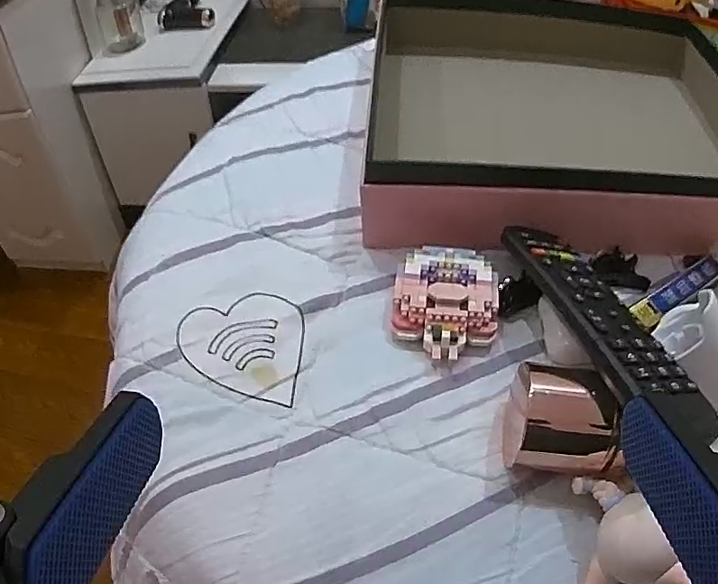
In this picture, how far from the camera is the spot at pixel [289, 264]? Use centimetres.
30.0 centimetres
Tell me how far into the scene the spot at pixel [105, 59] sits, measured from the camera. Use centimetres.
101.2 centimetres
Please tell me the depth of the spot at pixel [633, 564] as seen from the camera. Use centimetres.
17.7 centimetres
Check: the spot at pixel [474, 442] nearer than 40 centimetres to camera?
Yes
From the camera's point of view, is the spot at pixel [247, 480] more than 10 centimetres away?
Yes
